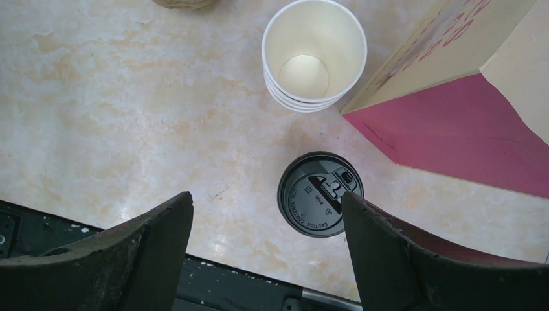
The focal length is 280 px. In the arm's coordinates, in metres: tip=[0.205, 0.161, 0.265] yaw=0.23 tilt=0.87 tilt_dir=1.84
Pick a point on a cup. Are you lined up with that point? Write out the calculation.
Cup: at (313, 45)
Where the gripper would land if it went straight down: (277, 172)
Error right in the picture ~ 0.041 m
Error up in the picture ~ 0.148 m
Picture right, in the arm's axes = (cos(yaw), sin(yaw)) = (cos(0.23), sin(0.23)) = (0.974, 0.228)
Picture up, in the arm's axes = (-sin(yaw), cos(yaw)) = (-0.228, 0.974)
Move = error right * picture right + error up * picture up = 0.041 * (0.974, 0.228) + 0.148 * (-0.228, 0.974) = (0.006, 0.153) m
Target = tip + move = (0.205, 0.161) + (0.006, 0.153) = (0.211, 0.314) m
Length of the move = sqrt(0.006**2 + 0.153**2) = 0.153 m
Lined up (within 0.02 m)? 0.153 >= 0.02, so no
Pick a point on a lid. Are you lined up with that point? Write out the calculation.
Lid: at (319, 176)
Where the gripper would land if it went straight down: (277, 172)
Error right in the picture ~ 0.045 m
Error up in the picture ~ 0.003 m
Picture right, in the arm's axes = (cos(yaw), sin(yaw)) = (cos(0.23), sin(0.23)) = (0.974, 0.228)
Picture up, in the arm's axes = (-sin(yaw), cos(yaw)) = (-0.228, 0.974)
Move = error right * picture right + error up * picture up = 0.045 * (0.974, 0.228) + 0.003 * (-0.228, 0.974) = (0.043, 0.013) m
Target = tip + move = (0.205, 0.161) + (0.043, 0.013) = (0.248, 0.174) m
Length of the move = sqrt(0.043**2 + 0.013**2) = 0.045 m
Lined up (within 0.02 m)? 0.045 >= 0.02, so no
